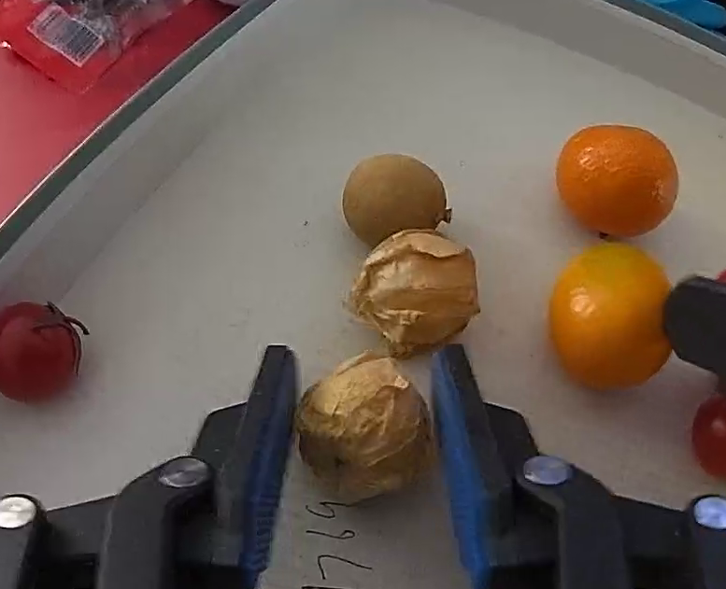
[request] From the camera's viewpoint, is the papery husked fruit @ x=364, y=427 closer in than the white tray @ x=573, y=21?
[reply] yes
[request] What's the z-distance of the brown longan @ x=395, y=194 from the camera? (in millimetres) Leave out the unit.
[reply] 141
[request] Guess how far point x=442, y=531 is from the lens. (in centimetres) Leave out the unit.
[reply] 12
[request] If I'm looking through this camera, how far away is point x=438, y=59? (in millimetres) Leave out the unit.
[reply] 210
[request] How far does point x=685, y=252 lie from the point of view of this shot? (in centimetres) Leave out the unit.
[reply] 17
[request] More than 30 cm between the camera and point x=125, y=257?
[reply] no
